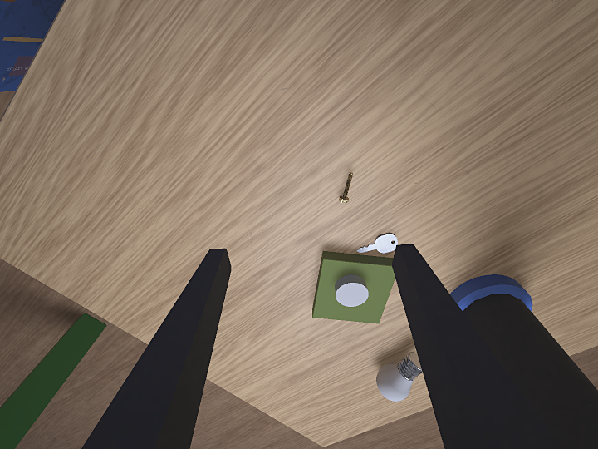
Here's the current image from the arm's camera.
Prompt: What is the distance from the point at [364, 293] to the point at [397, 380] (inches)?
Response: Approx. 6 inches.

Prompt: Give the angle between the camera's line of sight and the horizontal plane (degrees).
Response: Approx. 60 deg.

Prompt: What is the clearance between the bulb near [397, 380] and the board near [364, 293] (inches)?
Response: Approx. 3 inches.

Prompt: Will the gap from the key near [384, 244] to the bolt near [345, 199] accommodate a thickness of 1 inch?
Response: Yes.

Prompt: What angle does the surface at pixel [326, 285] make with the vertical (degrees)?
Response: Approx. 90 deg.

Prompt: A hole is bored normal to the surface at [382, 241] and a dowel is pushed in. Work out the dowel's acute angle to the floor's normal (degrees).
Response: Approx. 1 deg.

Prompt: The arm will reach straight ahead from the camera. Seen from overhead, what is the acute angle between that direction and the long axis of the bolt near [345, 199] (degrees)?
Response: Approx. 7 deg.

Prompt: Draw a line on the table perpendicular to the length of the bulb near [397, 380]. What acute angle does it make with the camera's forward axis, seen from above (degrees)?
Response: Approx. 64 deg.

